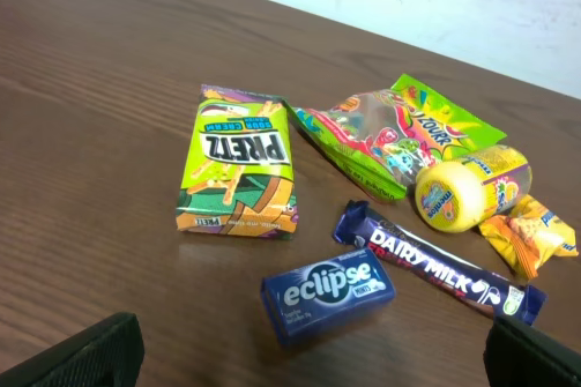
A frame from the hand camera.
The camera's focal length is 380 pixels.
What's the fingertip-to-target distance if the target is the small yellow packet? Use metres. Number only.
0.243
